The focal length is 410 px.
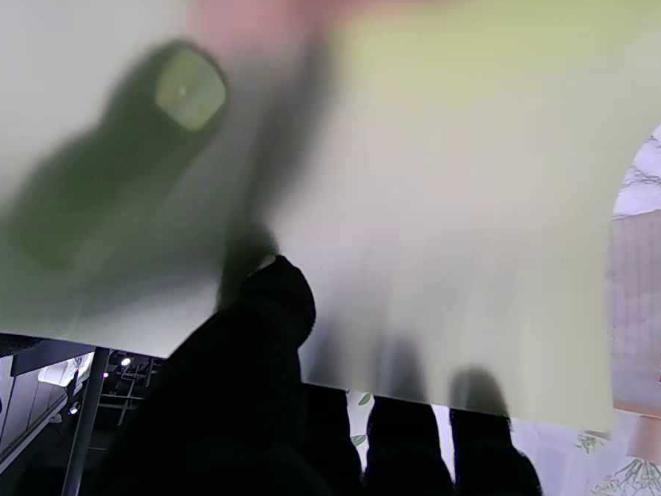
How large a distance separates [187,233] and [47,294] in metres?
0.045

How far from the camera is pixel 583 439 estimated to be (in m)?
0.512

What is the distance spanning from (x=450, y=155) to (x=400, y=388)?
0.078 meters

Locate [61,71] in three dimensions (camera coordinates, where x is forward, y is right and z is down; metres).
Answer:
(0.106, -0.070, -0.046)

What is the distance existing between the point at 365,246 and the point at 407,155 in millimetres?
32

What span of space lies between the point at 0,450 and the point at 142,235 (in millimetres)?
5498

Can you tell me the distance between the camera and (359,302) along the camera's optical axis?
0.133m

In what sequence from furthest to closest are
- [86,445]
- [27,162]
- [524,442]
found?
[86,445], [524,442], [27,162]

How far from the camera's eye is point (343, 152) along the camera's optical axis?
12.8 cm

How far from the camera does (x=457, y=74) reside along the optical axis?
0.126m

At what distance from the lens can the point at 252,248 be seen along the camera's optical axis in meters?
0.129

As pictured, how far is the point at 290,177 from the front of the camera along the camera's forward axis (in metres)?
0.128

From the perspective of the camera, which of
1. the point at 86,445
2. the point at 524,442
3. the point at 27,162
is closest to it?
the point at 27,162

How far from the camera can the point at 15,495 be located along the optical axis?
3.879 m

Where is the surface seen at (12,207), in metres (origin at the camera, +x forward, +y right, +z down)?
(0.112, -0.089, -0.011)

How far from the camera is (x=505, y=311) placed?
0.456 ft

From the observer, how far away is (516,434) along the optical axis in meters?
0.582

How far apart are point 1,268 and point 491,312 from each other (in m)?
0.153

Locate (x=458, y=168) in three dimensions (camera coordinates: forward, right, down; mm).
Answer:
(134, 41, -25)

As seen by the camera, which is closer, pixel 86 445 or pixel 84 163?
pixel 84 163

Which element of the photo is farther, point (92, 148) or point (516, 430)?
point (516, 430)

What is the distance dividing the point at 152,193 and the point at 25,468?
5.653m

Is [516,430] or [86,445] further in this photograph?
[86,445]
